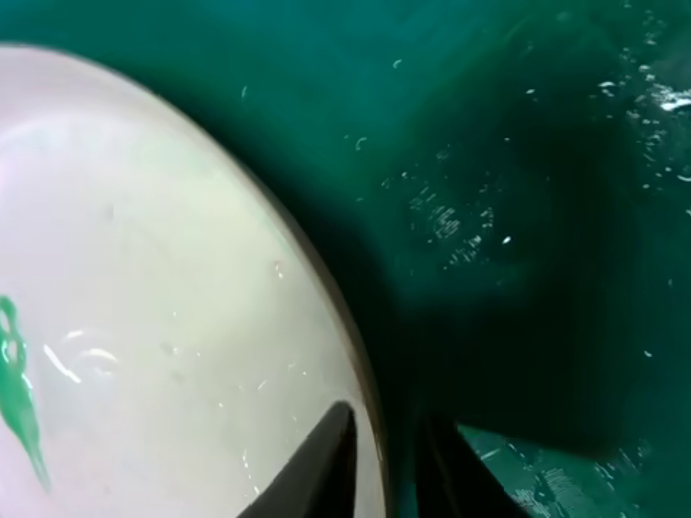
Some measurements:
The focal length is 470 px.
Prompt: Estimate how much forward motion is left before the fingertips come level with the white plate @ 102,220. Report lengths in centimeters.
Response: 4.0 centimeters

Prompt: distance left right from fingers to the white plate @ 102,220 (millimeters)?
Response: left: 72 millimeters

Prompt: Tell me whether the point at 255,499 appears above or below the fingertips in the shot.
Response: below

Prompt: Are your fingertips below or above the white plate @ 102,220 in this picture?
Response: below

